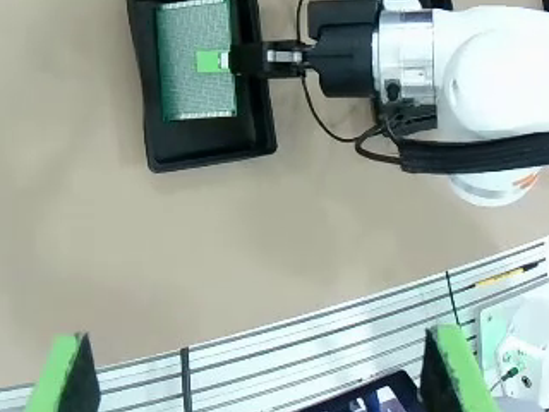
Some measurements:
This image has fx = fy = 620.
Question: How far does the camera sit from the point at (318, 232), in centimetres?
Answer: About 70.3 centimetres

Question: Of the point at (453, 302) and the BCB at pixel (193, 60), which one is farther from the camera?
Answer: The point at (453, 302)

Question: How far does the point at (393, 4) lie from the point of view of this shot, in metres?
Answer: About 0.538 metres

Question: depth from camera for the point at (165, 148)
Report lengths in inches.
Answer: About 24.5 inches

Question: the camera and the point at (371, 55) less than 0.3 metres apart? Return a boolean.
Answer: False

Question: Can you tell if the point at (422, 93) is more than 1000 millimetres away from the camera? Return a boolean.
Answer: False

